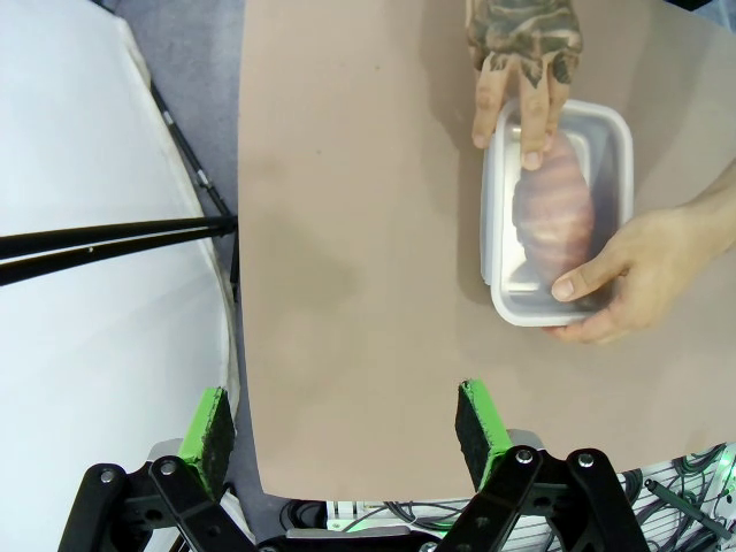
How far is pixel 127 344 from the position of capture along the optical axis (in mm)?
766

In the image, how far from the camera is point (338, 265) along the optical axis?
1.260 ft

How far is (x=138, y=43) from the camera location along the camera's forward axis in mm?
1098

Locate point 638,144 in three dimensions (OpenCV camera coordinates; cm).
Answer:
(29.1, -14.6, 35.0)

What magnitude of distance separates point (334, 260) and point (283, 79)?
0.177 meters

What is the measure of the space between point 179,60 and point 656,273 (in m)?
1.362

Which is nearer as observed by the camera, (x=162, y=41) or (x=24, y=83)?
(x=24, y=83)

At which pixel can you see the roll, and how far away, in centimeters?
[552,212], 31.6 centimeters

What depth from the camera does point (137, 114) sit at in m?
1.058

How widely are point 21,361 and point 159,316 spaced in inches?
15.95

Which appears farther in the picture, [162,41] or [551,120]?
[162,41]

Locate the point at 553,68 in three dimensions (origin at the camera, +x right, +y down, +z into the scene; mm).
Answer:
(138, -154, 247)

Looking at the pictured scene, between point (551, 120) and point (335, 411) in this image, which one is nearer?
point (551, 120)

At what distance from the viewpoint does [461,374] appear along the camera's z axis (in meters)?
0.402

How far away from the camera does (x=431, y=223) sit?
0.374 metres

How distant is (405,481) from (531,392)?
6.63 inches

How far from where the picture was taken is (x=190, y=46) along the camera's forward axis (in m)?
1.101

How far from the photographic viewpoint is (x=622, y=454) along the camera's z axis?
0.417 metres
